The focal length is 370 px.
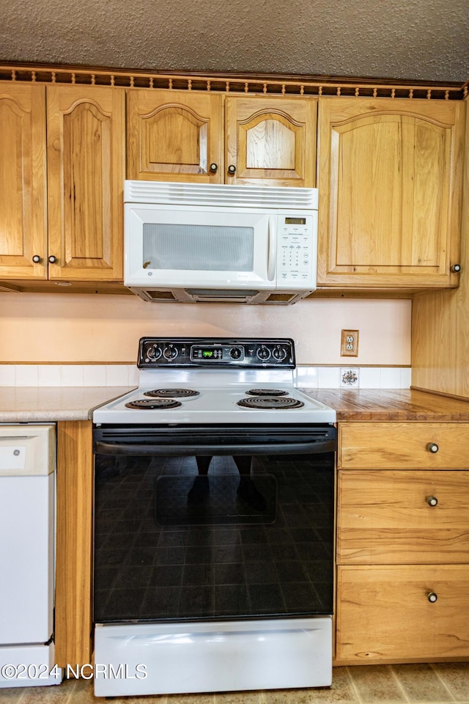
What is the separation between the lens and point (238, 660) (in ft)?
4.04

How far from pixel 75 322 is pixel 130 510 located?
100 centimetres

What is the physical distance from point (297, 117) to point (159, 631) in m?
1.97

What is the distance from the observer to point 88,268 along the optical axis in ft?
4.91

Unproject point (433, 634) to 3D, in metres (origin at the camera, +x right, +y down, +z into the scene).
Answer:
(0.71, 1.00, 1.30)

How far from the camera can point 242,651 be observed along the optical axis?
4.04 feet

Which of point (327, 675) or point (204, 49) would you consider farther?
point (204, 49)

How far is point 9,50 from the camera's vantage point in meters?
1.55

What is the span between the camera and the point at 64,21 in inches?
55.7

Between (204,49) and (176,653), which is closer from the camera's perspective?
(176,653)

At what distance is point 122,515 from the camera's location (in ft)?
3.96

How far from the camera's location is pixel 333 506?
1267 millimetres

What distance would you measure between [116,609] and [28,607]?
0.28 m

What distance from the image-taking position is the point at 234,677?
4.03ft

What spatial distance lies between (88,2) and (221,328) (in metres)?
1.35

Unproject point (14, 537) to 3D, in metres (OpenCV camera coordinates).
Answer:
(-0.72, 0.60, 1.19)

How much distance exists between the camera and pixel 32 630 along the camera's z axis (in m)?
1.20

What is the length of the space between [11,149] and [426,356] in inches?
79.2

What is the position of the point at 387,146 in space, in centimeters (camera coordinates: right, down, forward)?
(64, -86, 153)

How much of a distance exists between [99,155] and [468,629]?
2.25m

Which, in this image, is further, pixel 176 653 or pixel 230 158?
pixel 230 158
